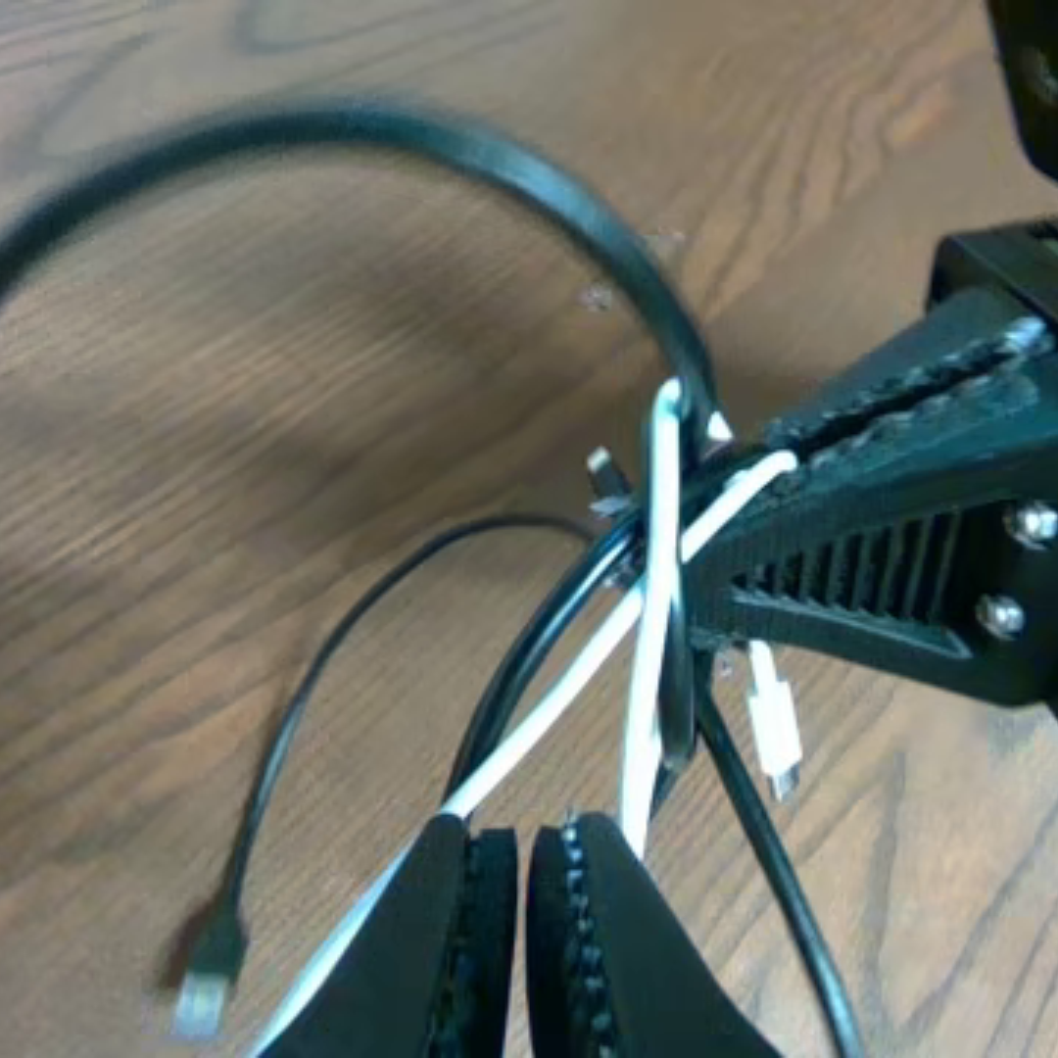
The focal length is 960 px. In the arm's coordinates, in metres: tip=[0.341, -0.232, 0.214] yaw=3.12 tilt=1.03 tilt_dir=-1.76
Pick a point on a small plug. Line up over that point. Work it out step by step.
Small plug: pixel (213, 965)
Where the gripper would land: (514, 867)
Gap right in the image ~ -0.030 m
Gap up in the image ~ 0.013 m, after correcting for the viewing angle (in raw pixels, the point is below the landing spot)
Image right, in the arm's axes = (cos(yaw), sin(yaw)) = (cos(3.12), sin(3.12)) = (-1.000, 0.022)
Image up, in the arm's axes = (-sin(yaw), cos(yaw)) = (-0.022, -1.000)
Move = gap right * image right + gap up * image up = -0.030 * (-1.000, 0.022) + 0.013 * (-0.022, -1.000) = (0.030, -0.014) m
New position = tip + move = (0.341, -0.232) + (0.030, -0.014) = (0.371, -0.246) m
Length of the move = sqrt(0.030**2 + (-0.014)**2) = 0.033 m
Lined up before moving (within 0.02 m)? 0.033 >= 0.02, so no
